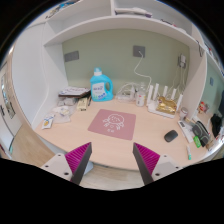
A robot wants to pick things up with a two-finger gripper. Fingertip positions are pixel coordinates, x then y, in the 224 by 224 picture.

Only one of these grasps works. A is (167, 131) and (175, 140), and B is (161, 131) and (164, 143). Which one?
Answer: A

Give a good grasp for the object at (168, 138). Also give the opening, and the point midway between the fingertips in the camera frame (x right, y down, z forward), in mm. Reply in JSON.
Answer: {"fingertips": [[167, 131], [174, 141]], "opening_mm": 80, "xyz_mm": [350, 147, 419]}

